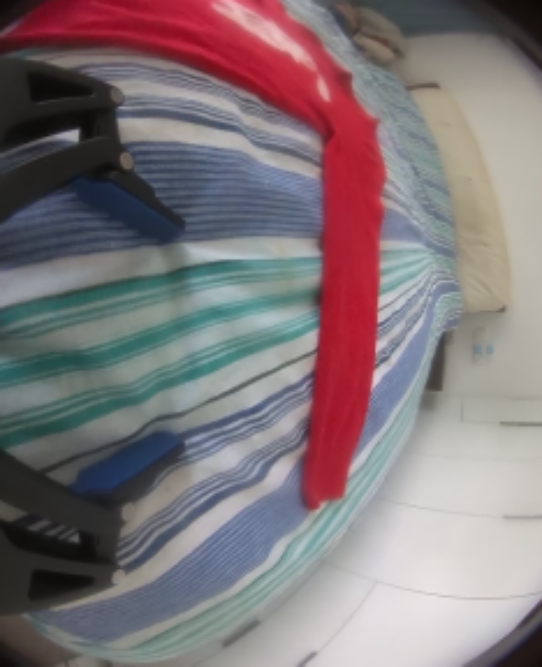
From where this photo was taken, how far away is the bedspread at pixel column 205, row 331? roughly 11.1 cm
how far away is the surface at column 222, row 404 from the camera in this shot roughly 11.6 cm
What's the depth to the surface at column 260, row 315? roughly 13.7 cm
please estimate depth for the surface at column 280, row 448 roughly 14.9 cm
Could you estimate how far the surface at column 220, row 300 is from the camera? roughly 11.8 cm
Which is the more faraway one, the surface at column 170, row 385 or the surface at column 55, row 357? the surface at column 170, row 385
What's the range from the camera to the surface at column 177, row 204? roughly 9.9 cm
